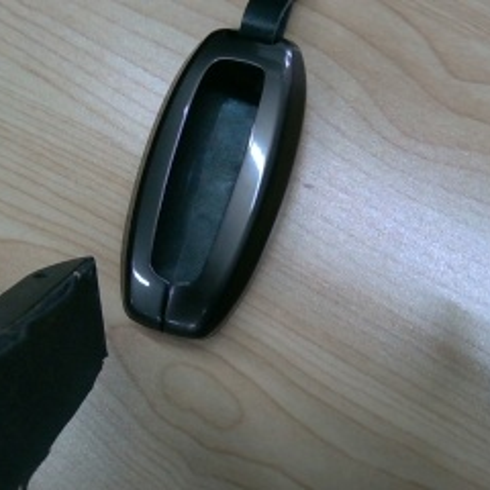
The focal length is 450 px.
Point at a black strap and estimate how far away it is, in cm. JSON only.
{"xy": [268, 29], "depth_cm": 12.7}
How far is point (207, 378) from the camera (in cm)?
12.3
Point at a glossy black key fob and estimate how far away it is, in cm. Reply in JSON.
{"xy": [217, 162], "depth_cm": 12.4}
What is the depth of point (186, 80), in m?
0.122
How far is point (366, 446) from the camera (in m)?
0.117
